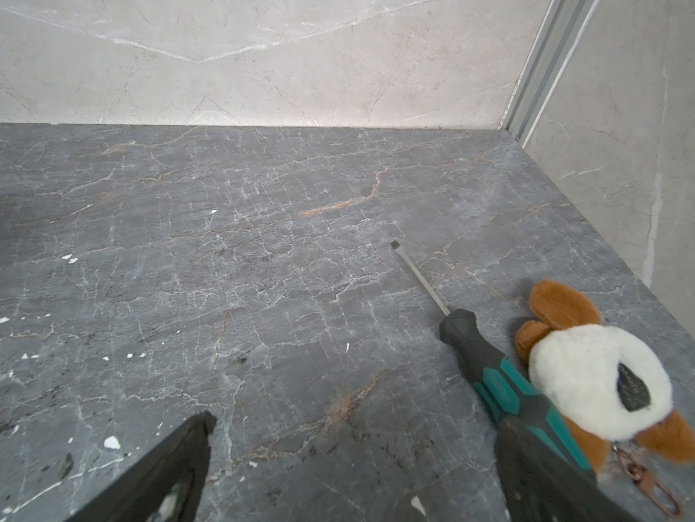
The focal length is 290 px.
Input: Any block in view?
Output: no
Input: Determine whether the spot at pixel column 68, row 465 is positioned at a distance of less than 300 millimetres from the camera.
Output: yes
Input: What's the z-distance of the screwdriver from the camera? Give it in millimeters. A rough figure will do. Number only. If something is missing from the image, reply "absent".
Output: 162
